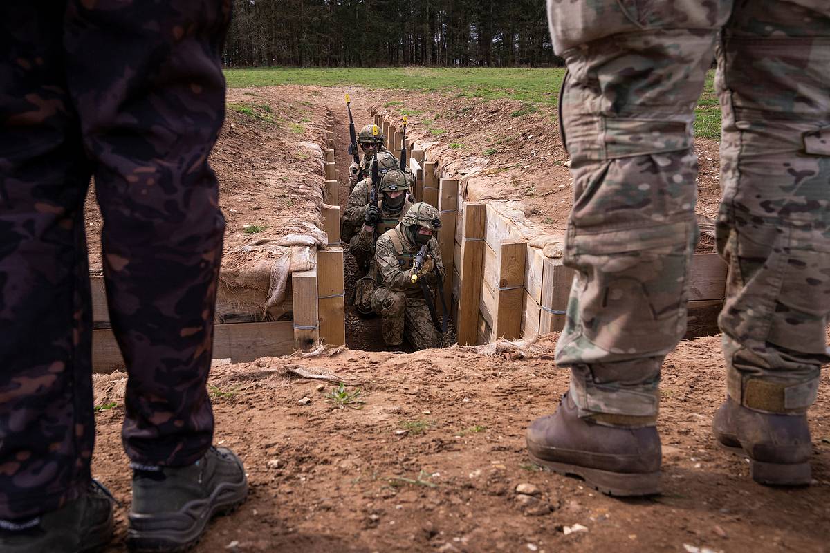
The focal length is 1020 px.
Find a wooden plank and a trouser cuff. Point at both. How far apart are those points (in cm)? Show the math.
Wooden plank: at (223, 344), depth ≈ 369.0 cm
Trouser cuff: at (615, 395), depth ≈ 226.9 cm
Gap in the image plane ≈ 114.0 cm
Depth gap = 369.0 - 226.9 = 142.1 cm
Total distance = √(gap in the image plane² + depth gap²) = √(114.0² + 142.1²) = 182.2 cm
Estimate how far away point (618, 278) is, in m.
2.233
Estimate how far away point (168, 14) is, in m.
2.071
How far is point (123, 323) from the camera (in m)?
2.131
